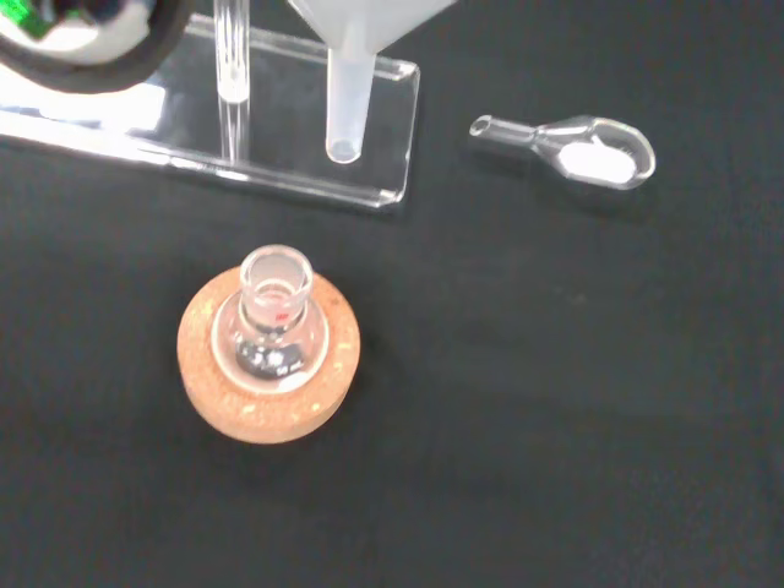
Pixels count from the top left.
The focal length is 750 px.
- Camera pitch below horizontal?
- 63 deg.
